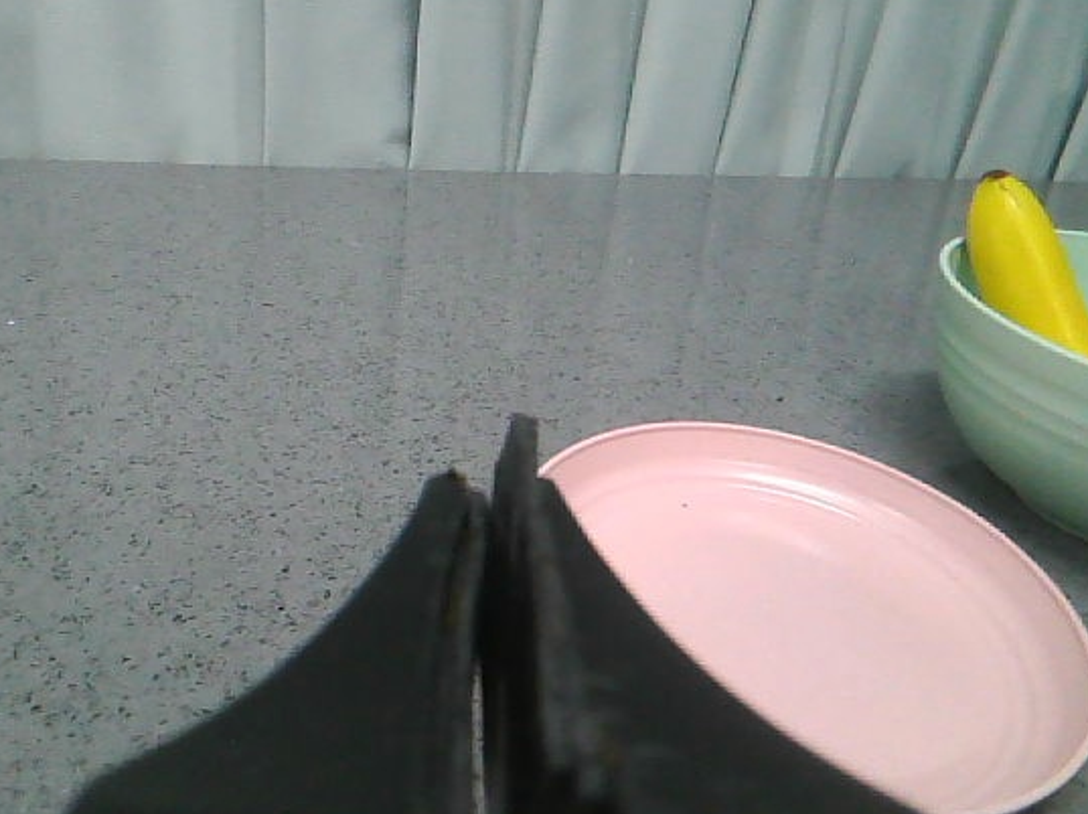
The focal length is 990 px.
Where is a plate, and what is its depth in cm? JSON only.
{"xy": [849, 600], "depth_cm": 36.9}
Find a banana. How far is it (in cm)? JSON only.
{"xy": [1020, 264], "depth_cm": 45.4}
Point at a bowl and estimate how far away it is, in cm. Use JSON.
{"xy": [1056, 422], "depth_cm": 38.1}
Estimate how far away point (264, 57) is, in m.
0.751
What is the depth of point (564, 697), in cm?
7.3
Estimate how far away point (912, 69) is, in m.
0.916
